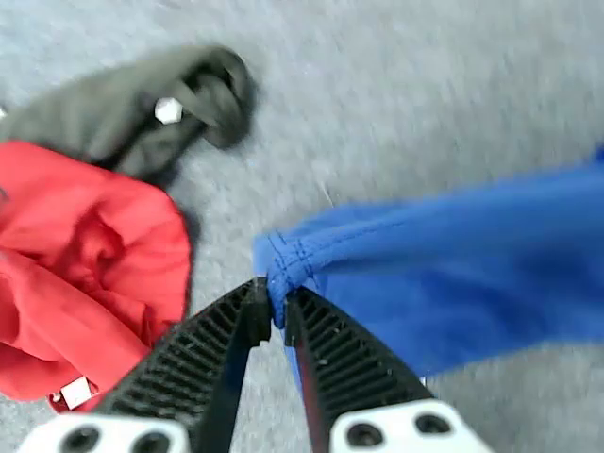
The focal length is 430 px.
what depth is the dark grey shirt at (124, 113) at 31.3 centimeters, roughly.
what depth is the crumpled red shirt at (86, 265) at 31.0 centimeters, roughly.
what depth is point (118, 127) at 31.5 centimeters, roughly.
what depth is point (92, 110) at 31.9 centimeters, roughly.
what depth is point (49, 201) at 30.8 centimeters, roughly.
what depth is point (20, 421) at 32.4 centimeters, roughly.
